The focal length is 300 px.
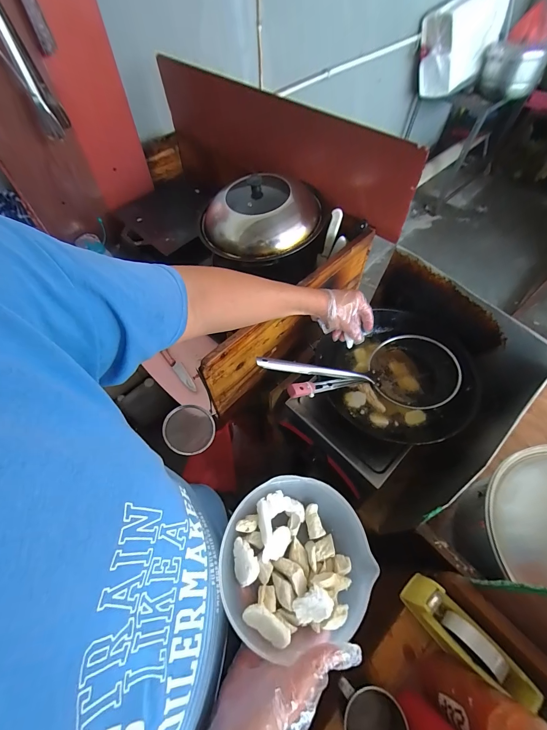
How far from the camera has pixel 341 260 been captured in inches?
28.01

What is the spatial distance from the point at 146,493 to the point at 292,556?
0.217 metres

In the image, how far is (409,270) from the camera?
0.670 m

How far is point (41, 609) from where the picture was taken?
16.7cm

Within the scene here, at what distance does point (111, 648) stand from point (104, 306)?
257 millimetres

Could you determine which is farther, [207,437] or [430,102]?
[430,102]

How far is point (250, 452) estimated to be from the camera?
0.937 meters

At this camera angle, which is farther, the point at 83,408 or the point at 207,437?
the point at 207,437

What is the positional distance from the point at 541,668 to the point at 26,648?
1.940ft

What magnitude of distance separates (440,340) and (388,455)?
0.288 m

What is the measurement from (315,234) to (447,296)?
1.049 feet

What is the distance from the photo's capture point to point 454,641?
0.455 m

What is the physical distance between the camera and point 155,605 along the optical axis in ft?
0.846

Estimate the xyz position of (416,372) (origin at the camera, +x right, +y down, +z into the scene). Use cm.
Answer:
(33.8, 1.7, 71.8)

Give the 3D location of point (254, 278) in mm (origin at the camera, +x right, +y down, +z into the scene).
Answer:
(-30, -137, 481)

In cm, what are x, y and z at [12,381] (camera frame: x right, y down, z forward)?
(-16.0, 1.0, 18.7)

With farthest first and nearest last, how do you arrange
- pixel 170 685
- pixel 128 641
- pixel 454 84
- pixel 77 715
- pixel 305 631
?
1. pixel 454 84
2. pixel 305 631
3. pixel 170 685
4. pixel 128 641
5. pixel 77 715

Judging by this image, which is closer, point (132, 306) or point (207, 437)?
point (132, 306)

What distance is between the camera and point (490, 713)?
337 mm

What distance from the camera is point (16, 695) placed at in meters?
0.150

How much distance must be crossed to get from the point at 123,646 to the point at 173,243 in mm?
948

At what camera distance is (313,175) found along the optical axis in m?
1.001

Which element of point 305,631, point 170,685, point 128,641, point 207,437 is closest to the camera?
point 128,641
